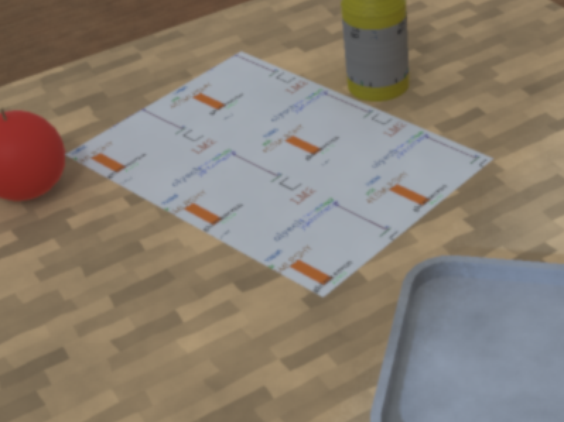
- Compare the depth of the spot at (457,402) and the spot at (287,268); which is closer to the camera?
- the spot at (457,402)
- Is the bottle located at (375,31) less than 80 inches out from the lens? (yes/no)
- yes
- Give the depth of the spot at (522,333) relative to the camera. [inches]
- about 28.7 inches
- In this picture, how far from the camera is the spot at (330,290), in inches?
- about 31.1 inches
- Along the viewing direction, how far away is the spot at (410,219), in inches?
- about 33.2 inches
